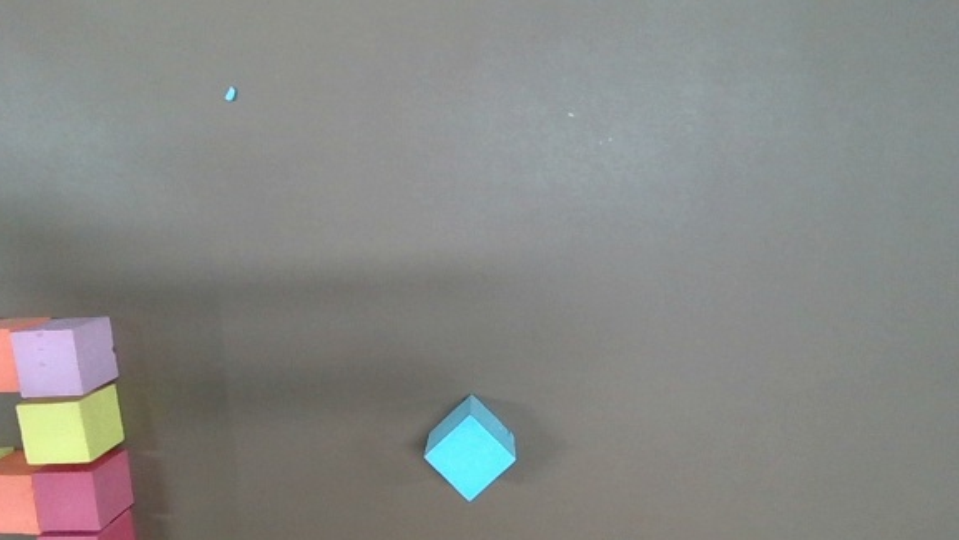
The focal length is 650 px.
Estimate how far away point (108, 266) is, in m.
0.62
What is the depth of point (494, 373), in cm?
61.4
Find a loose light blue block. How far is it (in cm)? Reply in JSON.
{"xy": [471, 447], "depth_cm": 56.5}
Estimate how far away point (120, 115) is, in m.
0.59
